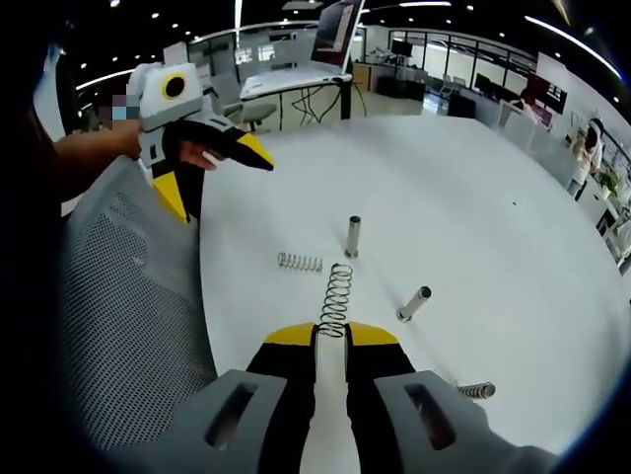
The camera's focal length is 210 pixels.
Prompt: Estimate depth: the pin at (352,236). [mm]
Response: About 225mm.

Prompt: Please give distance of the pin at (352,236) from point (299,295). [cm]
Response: About 8.7cm.

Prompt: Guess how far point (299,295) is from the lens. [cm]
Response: About 22.0cm.

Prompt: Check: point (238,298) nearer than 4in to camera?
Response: No.

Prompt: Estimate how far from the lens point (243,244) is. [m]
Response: About 0.269m.

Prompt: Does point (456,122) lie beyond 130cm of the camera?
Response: No.

